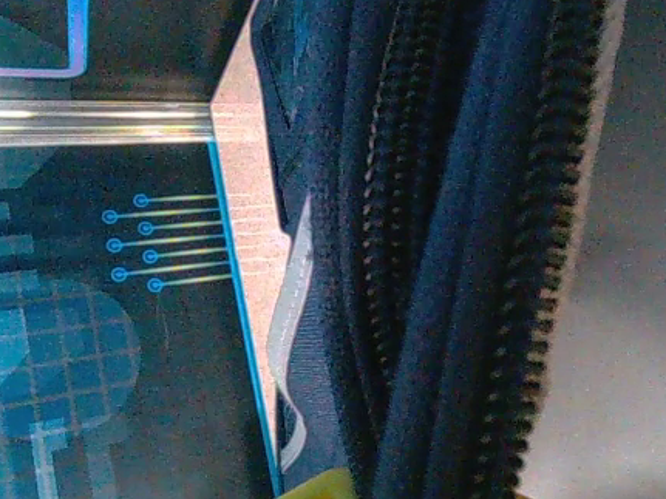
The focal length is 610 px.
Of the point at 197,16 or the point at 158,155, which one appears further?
the point at 158,155

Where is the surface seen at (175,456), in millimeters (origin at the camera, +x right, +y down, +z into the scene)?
(-186, 248, 730)

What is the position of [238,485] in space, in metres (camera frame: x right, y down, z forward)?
(-0.115, 0.292, 0.746)

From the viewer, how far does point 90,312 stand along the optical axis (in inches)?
29.08

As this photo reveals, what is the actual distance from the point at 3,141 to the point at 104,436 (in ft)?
1.19

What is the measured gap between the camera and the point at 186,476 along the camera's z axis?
0.73m

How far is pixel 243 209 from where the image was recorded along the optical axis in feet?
2.31

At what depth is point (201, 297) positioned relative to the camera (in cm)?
78.9

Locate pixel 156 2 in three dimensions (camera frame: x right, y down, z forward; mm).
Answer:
(-167, -237, 609)

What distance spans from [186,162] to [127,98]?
0.342ft

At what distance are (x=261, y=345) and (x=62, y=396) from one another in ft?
0.75

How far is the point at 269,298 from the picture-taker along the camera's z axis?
648 millimetres

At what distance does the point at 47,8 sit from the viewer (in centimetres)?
59.8

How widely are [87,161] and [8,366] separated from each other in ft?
0.85

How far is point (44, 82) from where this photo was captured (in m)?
0.72

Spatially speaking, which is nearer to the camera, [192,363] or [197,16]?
[197,16]

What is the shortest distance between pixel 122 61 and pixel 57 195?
0.18 m

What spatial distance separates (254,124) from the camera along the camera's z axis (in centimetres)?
63.3

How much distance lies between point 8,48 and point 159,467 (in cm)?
47.9

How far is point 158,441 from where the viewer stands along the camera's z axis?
72.9 centimetres
